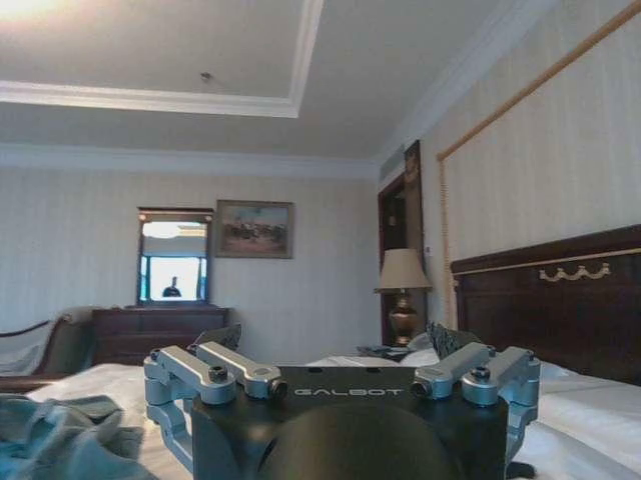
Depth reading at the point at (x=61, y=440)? about 0.57 metres
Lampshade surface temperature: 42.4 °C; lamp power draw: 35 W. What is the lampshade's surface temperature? 42.4 °C
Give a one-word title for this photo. Bedroom
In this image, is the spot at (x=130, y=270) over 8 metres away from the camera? no
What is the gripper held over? It is held over a bed with white bedding.
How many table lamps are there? One lamp
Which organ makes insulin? The pancreas
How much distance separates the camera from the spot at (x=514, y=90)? about 2.00 metres
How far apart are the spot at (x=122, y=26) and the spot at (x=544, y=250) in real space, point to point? about 2.64 metres
